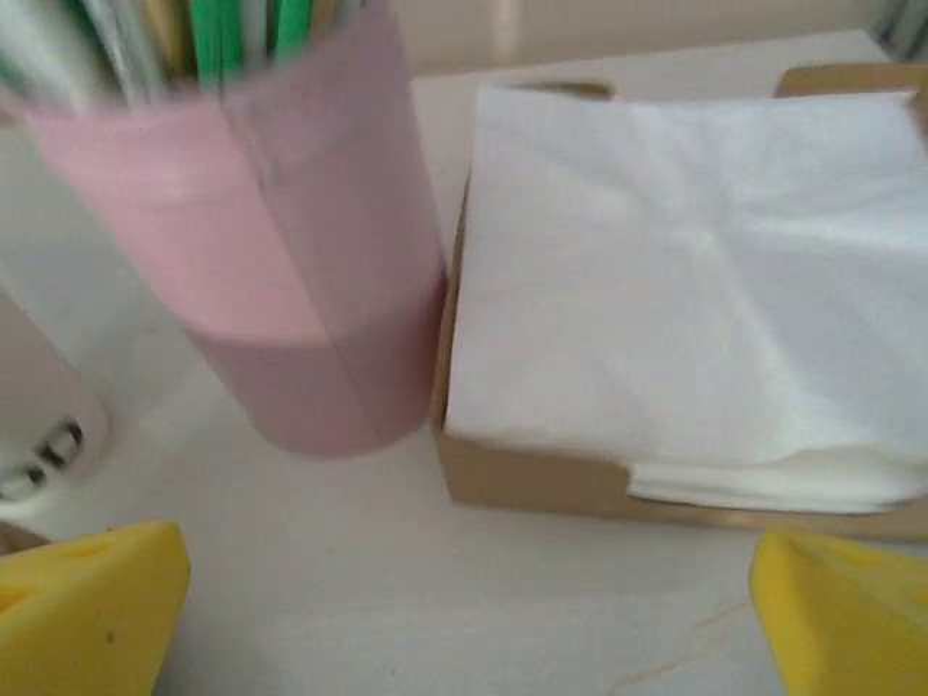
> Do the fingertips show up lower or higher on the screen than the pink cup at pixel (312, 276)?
Lower
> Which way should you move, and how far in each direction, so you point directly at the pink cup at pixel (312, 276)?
Left 1.7 inches, up 0.7 inches
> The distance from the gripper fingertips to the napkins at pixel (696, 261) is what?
6.8 inches
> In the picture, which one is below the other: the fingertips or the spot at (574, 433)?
The fingertips
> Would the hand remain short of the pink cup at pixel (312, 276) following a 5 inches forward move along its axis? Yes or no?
No
